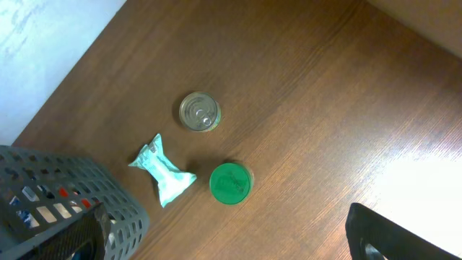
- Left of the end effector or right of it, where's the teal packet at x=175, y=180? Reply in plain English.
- Aligning the TCP with the teal packet at x=175, y=180 requires a shift to the left.
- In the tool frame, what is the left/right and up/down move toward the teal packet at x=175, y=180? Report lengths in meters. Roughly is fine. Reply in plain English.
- The in-plane displacement from the gripper axis to the teal packet at x=175, y=180 amounts to 0.10 meters left and 0.19 meters down.
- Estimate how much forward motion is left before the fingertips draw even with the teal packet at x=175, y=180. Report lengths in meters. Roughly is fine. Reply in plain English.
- The forward offset of the teal packet at x=175, y=180 from the gripper's fingertips along the gripper's axis is 0.28 meters.
